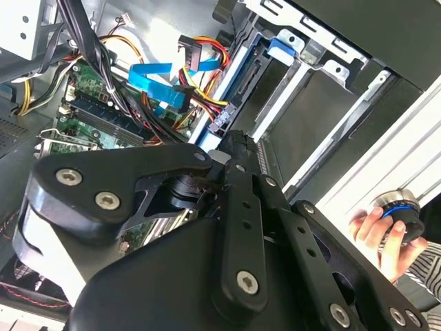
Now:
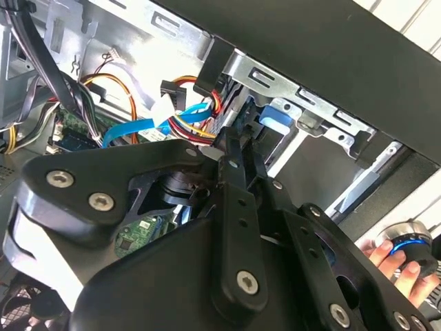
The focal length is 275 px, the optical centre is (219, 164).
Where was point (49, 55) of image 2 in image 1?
[79, 0]
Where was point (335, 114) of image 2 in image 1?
[334, 42]
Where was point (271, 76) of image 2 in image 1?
[280, 4]
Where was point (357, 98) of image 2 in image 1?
[352, 24]
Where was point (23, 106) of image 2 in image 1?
[44, 58]
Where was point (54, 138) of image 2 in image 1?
[67, 99]
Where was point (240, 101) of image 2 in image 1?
[250, 40]
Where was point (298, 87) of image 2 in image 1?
[302, 15]
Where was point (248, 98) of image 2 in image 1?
[257, 35]
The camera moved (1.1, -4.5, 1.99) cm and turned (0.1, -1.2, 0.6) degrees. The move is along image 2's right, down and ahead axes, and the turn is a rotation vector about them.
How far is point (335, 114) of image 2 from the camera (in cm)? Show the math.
Same point in image 1: (334, 42)
Lens distortion: small
Corrected for the turn = (334, 42) rotated by (-0.1, 1.2, -0.6) degrees = (339, 40)
Parallax in y = 40 - 114 = -74 px
Pixels from centre = 40 - 164 = -124 px
Depth = (focal length * move down - pixels from centre * move ahead) / parallax = (275 * (-4.5) - (-124) * 1.99) / (-74) = (-1237.5 - (-246.76)) / (-74) = -990.74 / (-74) = 13.4 cm
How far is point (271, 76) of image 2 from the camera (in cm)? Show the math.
Same point in image 1: (280, 4)
Lens distortion: small
Corrected for the turn = (280, 4) rotated by (-0.1, 1.2, -0.6) degrees = (284, 3)
Parallax in y = 3 - 76 = -73 px
Pixels from centre = 3 - 164 = -161 px
Depth = (focal length * move down - pixels from centre * move ahead) / parallax = (275 * (-4.5) - (-161) * 1.99) / (-73) = (-1237.5 - (-320.39)) / (-73) = -917.11 / (-73) = 12.6 cm
